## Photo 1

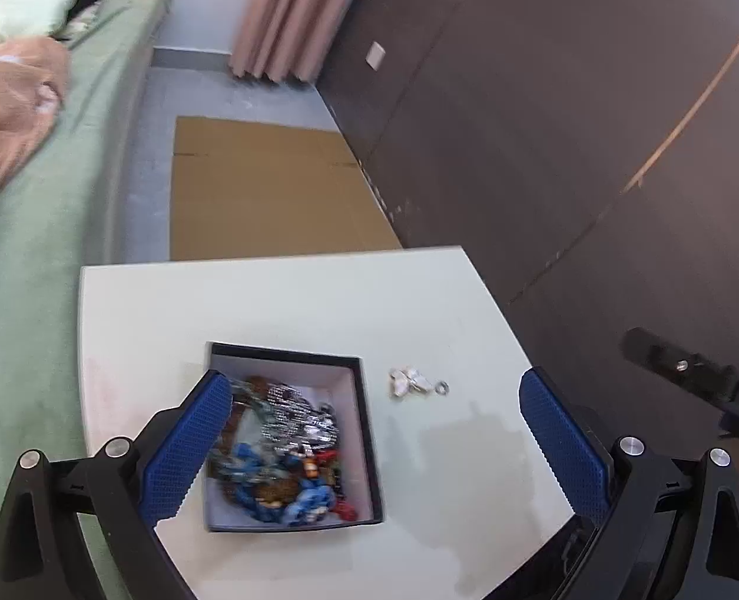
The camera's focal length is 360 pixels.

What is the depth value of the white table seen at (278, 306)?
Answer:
approx. 31.5 centimeters
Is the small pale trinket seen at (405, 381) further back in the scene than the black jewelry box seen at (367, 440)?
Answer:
yes
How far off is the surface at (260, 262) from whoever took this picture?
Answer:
approx. 33.2 centimeters
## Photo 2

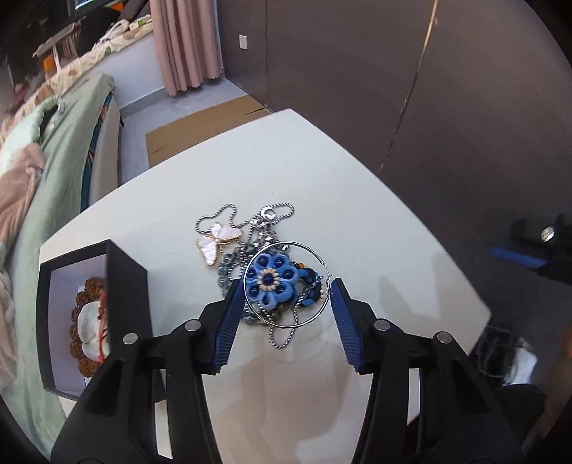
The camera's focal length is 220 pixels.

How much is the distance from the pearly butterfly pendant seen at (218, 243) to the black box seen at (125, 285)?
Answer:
approx. 9.0 centimeters
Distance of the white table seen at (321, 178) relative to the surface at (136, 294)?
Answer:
approx. 20.9 centimeters
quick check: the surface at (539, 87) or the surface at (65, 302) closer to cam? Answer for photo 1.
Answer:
the surface at (65, 302)
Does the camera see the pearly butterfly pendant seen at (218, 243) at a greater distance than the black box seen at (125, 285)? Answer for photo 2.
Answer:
yes
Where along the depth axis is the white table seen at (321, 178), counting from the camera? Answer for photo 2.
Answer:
approx. 22.6 centimeters
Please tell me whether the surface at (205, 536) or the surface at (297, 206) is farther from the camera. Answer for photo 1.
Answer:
the surface at (297, 206)
